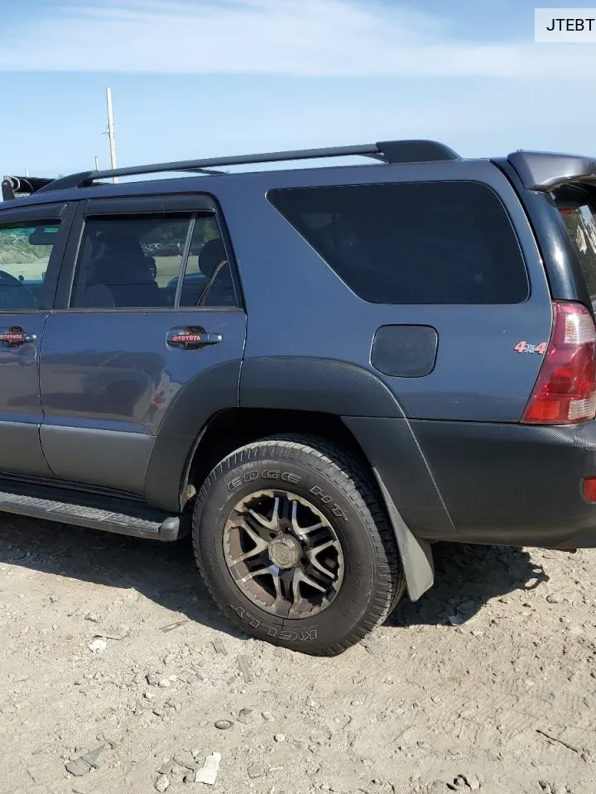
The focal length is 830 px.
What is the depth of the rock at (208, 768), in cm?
270.1
